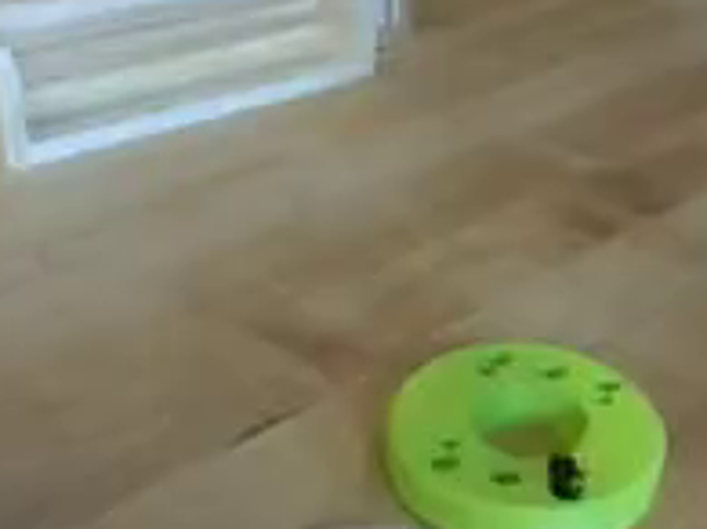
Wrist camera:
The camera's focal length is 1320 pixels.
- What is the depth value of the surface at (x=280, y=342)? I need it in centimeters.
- 48.0 centimeters.
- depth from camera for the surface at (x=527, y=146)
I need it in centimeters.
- 61.7 centimeters.
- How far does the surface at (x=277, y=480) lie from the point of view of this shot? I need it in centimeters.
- 41.9 centimeters.
